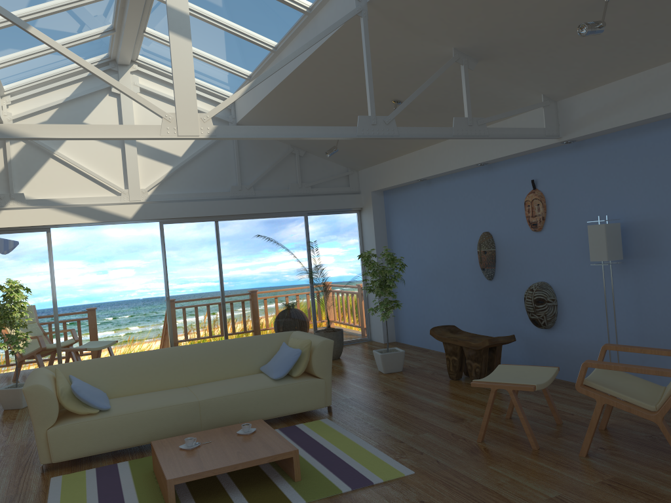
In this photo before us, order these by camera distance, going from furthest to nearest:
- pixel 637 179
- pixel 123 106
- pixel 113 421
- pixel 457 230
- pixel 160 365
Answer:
pixel 123 106
pixel 457 230
pixel 160 365
pixel 637 179
pixel 113 421

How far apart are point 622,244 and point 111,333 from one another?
1161cm

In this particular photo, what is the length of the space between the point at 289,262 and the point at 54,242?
7.30m

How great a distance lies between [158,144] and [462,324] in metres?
4.50

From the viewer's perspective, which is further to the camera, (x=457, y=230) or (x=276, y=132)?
(x=457, y=230)

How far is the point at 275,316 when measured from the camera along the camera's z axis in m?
8.13

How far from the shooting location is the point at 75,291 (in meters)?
13.1

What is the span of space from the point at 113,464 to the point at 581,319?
13.5 ft

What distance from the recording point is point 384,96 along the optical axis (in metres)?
5.88

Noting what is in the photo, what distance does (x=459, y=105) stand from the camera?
565cm

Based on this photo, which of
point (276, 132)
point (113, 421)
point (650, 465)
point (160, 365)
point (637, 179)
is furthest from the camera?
point (160, 365)

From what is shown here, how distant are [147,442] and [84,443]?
44 cm

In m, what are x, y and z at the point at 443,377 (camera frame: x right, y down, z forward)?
(1.12, 1.31, 6.04)

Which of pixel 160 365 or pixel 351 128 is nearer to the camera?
pixel 351 128

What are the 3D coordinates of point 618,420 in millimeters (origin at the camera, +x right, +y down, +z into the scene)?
(2084, 1243, 4282)

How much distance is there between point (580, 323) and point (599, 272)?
1.77 feet

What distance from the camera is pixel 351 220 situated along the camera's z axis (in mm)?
8703

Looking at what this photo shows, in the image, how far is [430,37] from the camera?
459 cm

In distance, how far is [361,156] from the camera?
798cm

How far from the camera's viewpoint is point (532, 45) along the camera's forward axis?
4.34m

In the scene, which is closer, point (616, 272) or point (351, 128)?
point (351, 128)

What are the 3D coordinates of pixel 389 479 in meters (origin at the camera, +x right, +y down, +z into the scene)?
(0.33, 1.39, 3.55)

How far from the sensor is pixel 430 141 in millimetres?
6776
